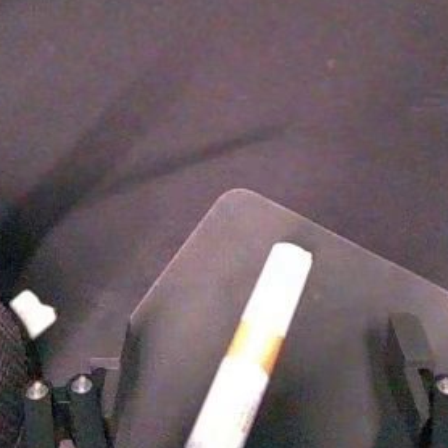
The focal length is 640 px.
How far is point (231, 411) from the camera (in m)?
0.181
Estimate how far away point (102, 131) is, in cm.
26.1
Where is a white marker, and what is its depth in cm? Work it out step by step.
Pixel: (228, 413)
Edges: (225, 354), (272, 373)
Size in pixels = √((272 - 225)² + (373 - 354)²) = 51 px
Real size ≈ 1.5 cm
Distance from the camera = focal length · real size / size in pixels = 640 · 1.5 / 51 = 18.8 cm
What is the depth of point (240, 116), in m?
0.266
